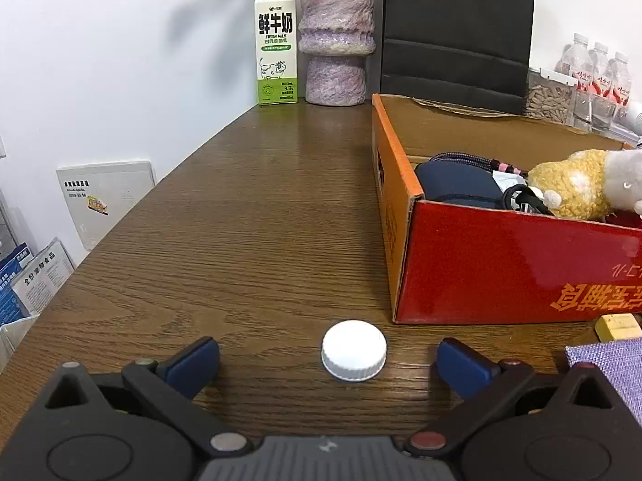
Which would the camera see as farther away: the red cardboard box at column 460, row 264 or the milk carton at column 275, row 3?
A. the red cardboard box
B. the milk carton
B
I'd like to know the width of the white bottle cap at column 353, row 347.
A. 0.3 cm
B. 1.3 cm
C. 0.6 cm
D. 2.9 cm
D
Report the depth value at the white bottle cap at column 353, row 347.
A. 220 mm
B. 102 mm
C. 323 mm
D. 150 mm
D
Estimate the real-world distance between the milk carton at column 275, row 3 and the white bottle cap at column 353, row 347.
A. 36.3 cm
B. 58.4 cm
B
